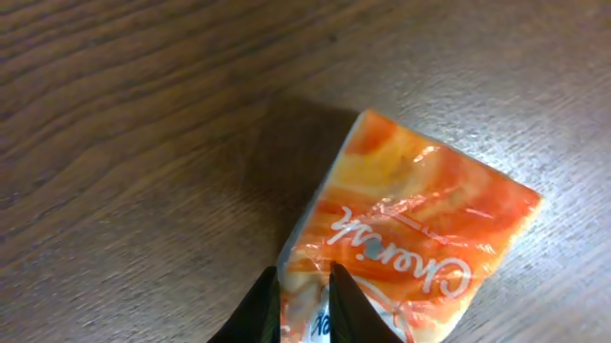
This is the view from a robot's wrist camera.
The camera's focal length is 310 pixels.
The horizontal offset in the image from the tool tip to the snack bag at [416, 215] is 3 cm right.
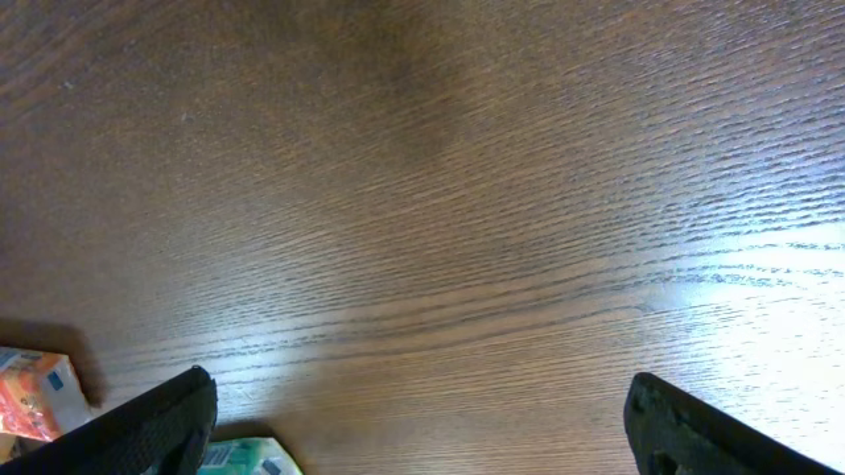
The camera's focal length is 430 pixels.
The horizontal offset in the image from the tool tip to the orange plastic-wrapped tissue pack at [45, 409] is 23 cm left.
